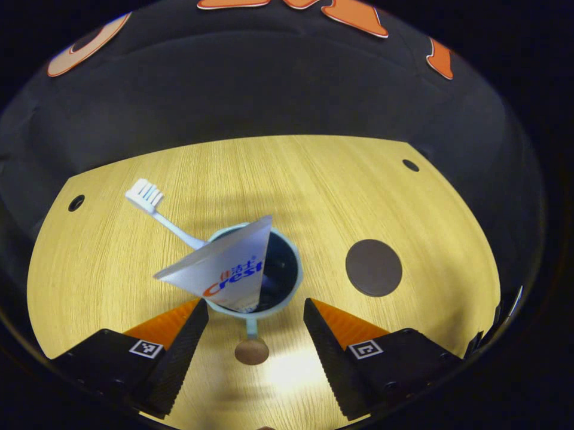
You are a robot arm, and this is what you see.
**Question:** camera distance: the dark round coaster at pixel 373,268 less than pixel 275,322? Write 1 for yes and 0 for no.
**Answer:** 0

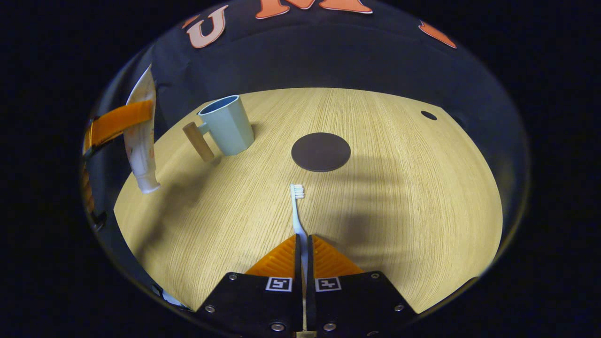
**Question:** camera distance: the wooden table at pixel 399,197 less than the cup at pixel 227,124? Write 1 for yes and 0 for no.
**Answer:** 1

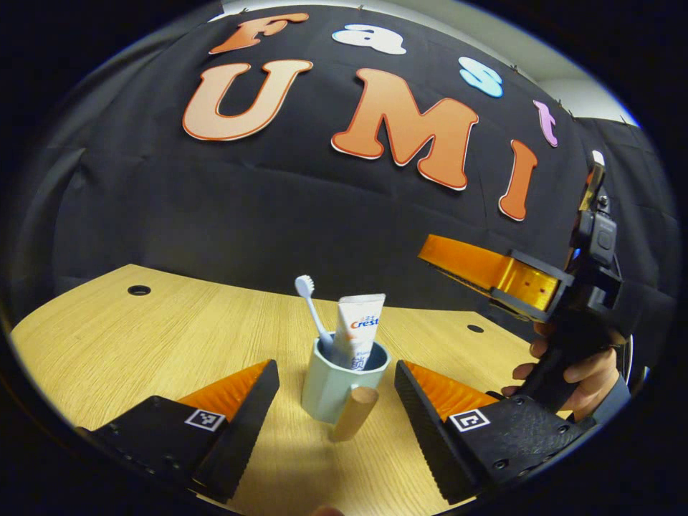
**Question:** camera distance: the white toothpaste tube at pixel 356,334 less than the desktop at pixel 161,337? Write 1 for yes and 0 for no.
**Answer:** 1

